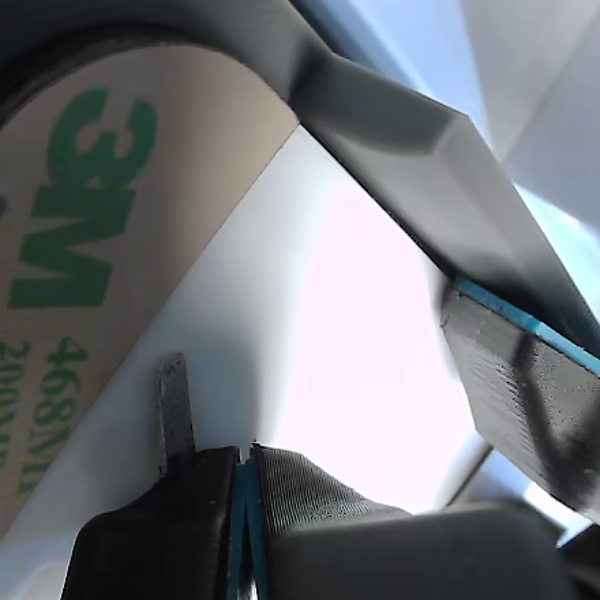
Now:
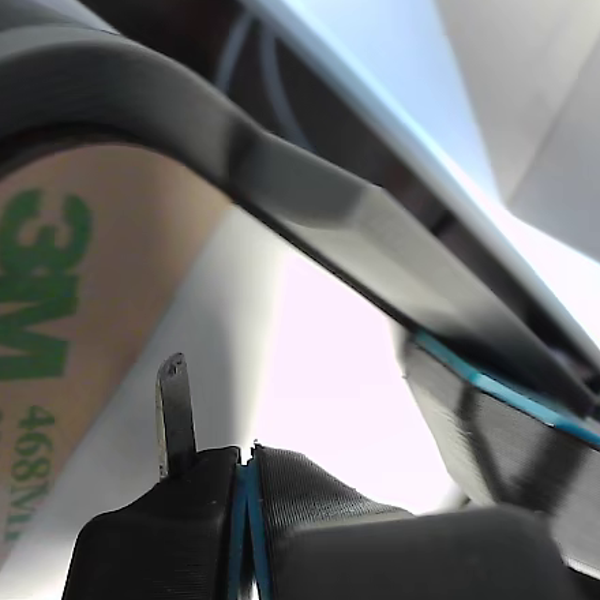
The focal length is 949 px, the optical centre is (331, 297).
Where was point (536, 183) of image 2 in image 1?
[531, 144]
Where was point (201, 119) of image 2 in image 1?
[272, 31]
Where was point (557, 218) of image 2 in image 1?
[550, 181]
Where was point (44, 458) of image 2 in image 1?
[69, 399]
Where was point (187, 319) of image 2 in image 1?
[237, 250]
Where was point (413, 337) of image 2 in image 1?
[453, 284]
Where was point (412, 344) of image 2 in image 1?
[452, 291]
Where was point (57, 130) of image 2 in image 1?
[124, 26]
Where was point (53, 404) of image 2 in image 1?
[88, 337]
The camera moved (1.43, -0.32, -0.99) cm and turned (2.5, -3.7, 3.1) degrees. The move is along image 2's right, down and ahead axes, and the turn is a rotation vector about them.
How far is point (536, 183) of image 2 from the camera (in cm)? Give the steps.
Same point in image 1: (531, 144)
Lens distortion: too large to triangulate
Estimated depth ≈ 32.3 cm
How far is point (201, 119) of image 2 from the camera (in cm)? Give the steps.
Same point in image 1: (272, 31)
Lens distortion: too large to triangulate
Estimated depth ≈ 11.2 cm
